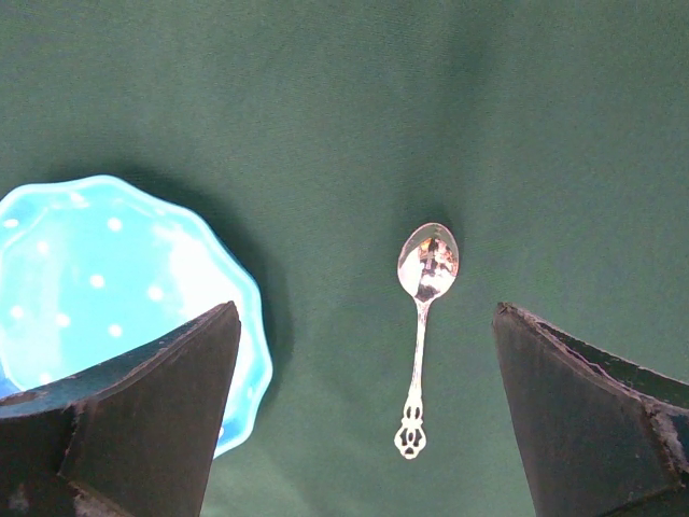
Prompt: How far away does the point at (614, 137) sit from the point where this was shot?
Options: 585 mm | 381 mm | 249 mm | 162 mm
Response: 249 mm

Prompt: Which is at less depth: the point at (172, 488) or the point at (601, 50)?
Options: the point at (172, 488) | the point at (601, 50)
Response: the point at (172, 488)

Prompt: does the camera sit more than 200 mm from the point at (179, 394)
Options: No | Yes
Response: No

Prompt: distance camera the point at (283, 445)
Options: 317 mm | 558 mm
Response: 317 mm

Prompt: Tell me the distance between the camera and the point at (47, 317).
Options: 299 mm | 509 mm
Response: 299 mm

